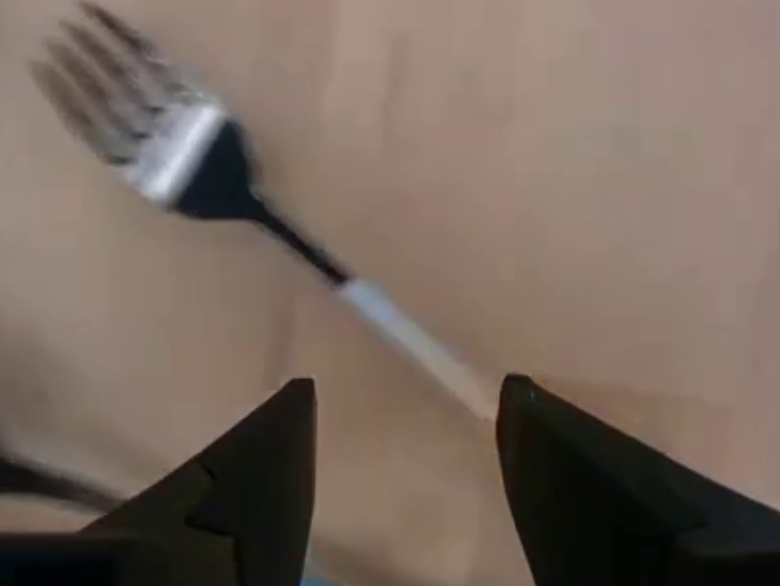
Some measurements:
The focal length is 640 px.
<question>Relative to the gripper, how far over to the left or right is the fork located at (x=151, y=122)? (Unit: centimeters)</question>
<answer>I'd say 5.1 centimetres left.</answer>
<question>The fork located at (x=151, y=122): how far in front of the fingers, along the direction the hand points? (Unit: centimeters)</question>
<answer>Approx. 3.5 centimetres.</answer>
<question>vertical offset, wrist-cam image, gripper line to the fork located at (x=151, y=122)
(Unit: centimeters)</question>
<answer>4.3 centimetres up in the tool frame.</answer>
